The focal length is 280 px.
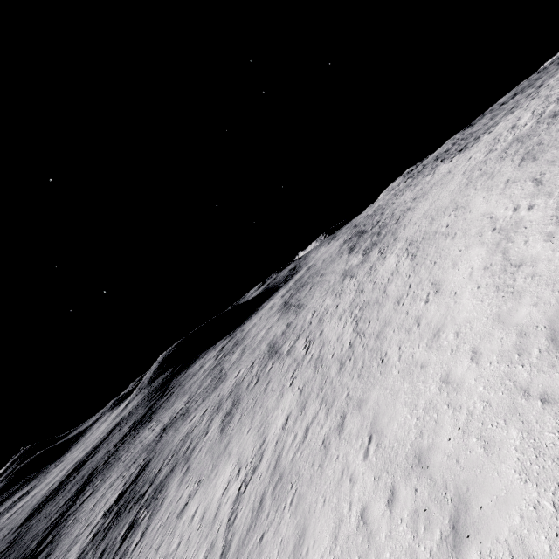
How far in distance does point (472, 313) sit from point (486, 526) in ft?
18.9

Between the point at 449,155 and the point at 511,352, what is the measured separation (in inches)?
2057

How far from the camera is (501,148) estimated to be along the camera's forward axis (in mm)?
19328

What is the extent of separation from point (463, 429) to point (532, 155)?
14.3m

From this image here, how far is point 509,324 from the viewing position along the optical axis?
23.9ft

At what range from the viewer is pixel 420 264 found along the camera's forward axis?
1586cm

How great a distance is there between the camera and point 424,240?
18.4 metres

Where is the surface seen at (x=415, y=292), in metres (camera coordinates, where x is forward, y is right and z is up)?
(13.86, 6.73, -0.63)

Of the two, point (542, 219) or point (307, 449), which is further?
point (307, 449)

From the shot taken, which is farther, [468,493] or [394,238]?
[394,238]

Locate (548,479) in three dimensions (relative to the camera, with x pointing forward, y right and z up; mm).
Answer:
(4523, 4347, -3244)

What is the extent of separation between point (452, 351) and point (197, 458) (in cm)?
2392

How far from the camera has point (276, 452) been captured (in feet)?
48.1

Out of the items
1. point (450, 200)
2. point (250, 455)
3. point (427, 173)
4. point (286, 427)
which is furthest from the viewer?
point (427, 173)

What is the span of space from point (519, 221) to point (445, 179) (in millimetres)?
22050

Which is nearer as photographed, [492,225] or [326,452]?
[326,452]

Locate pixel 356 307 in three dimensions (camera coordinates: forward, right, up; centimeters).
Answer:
(1986, 549, -202)

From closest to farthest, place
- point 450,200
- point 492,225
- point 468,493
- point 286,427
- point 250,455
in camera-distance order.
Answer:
1. point 468,493
2. point 492,225
3. point 286,427
4. point 250,455
5. point 450,200

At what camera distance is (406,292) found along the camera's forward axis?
1476 cm

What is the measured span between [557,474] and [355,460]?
5.79 m

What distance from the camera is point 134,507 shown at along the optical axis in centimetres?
2683

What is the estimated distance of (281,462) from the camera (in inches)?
533

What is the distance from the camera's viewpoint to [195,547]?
1502cm
